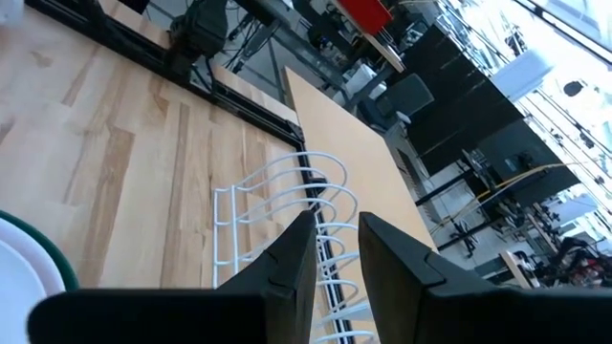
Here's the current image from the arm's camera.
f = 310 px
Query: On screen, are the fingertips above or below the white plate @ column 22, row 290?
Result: above
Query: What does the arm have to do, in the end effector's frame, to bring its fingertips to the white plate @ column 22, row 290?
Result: 25.7 centimetres left / 13.2 centimetres down / 11.3 centimetres forward
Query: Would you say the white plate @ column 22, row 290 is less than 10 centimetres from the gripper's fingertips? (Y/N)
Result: N
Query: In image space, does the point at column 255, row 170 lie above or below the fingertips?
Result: above
